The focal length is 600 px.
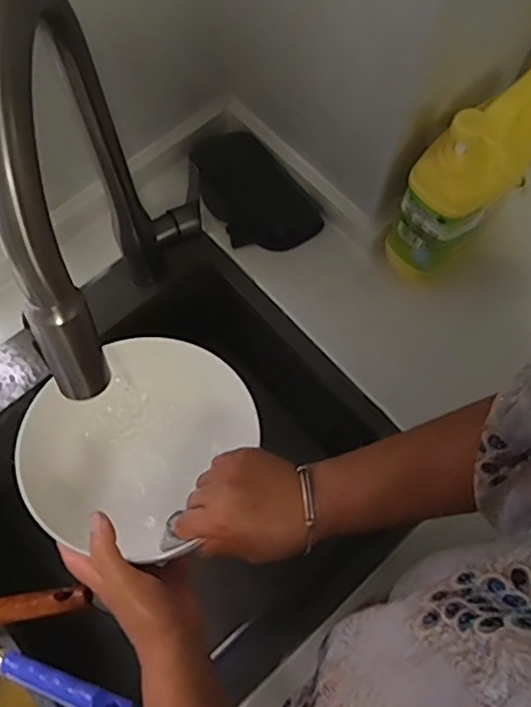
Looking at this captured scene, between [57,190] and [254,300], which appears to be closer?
[57,190]

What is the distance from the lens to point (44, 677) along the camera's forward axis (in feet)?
1.72

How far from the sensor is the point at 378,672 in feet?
1.10

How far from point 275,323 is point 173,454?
19.4 cm

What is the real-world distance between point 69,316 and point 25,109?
0.380ft

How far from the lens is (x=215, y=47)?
70.5 cm

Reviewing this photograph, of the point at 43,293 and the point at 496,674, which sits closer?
the point at 496,674

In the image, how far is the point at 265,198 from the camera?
69.9 cm

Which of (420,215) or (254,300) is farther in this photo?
(254,300)

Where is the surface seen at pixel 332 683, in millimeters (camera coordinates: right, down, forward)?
(41, 202, 383)

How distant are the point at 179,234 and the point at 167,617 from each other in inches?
15.22

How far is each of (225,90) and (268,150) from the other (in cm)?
9.5

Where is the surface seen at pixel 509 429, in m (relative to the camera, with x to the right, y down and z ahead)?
(0.160, 0.049, 0.404)

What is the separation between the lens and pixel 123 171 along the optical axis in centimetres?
53.7

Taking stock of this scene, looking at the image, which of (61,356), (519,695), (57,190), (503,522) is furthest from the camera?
(57,190)

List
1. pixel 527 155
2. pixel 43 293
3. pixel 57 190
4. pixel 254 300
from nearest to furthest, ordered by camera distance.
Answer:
pixel 43 293, pixel 527 155, pixel 57 190, pixel 254 300

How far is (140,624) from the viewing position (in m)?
0.44

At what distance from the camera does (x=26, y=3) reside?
32.1 centimetres

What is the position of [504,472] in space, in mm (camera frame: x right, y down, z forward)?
(159, 78, 411)

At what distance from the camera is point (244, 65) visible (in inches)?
28.40

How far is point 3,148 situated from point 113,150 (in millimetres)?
240

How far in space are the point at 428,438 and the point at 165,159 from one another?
1.582 feet

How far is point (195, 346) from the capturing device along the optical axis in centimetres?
56.5
